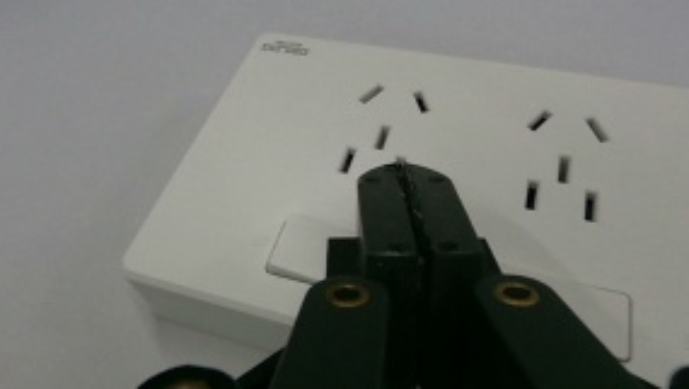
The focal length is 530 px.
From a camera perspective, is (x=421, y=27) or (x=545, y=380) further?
(x=421, y=27)

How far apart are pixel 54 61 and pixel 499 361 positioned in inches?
8.00

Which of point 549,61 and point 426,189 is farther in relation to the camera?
point 549,61

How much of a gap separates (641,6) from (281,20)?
0.13 m

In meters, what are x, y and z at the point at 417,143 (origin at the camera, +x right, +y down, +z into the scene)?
(0.018, -0.013, 0.130)

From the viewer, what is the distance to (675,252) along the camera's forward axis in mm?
106

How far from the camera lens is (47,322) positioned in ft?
0.45

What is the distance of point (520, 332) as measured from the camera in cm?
6.2

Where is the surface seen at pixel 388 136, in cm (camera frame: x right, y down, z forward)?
(1.1, -1.5, 13.2)

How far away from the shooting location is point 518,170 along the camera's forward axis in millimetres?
122

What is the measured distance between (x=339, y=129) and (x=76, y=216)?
0.278 feet

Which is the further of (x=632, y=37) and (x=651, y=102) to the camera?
(x=632, y=37)

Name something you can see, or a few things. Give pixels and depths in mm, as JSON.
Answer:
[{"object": "power strip", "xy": [569, 187], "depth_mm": 118}]

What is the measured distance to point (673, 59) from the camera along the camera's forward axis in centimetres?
17.0

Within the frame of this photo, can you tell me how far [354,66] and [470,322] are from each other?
0.09 metres

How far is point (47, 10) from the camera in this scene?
223 millimetres

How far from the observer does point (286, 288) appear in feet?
0.36

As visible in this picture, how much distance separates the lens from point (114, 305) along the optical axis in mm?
139
